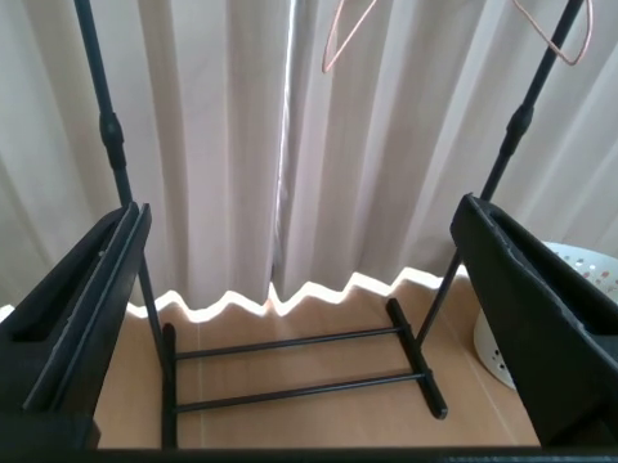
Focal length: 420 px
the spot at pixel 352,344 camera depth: 54.4 inches.
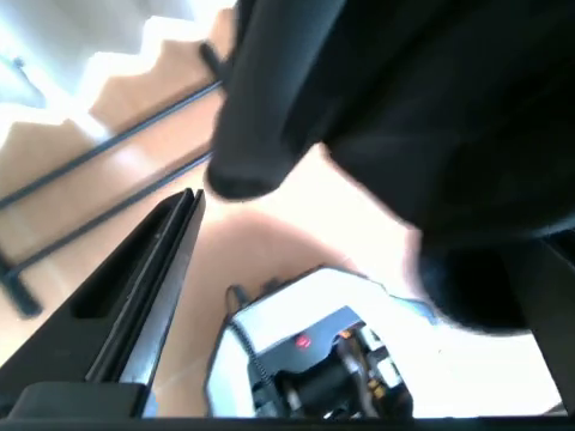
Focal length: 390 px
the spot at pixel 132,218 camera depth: 43.2 inches.
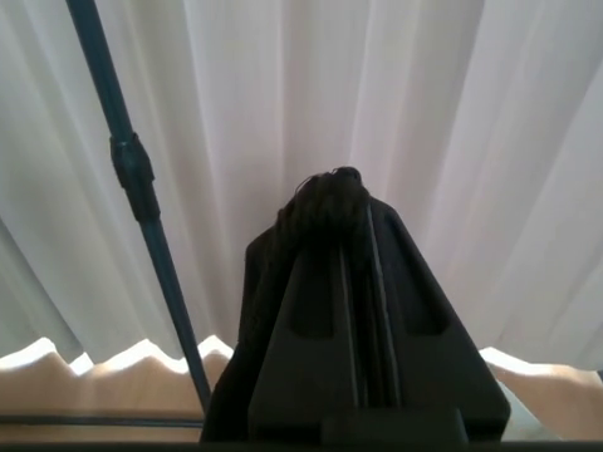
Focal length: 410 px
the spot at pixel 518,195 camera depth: 29.0 inches.
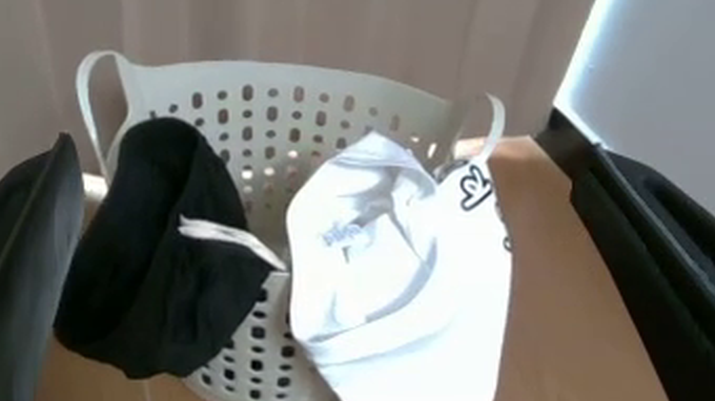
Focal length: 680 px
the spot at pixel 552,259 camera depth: 46.5 inches.
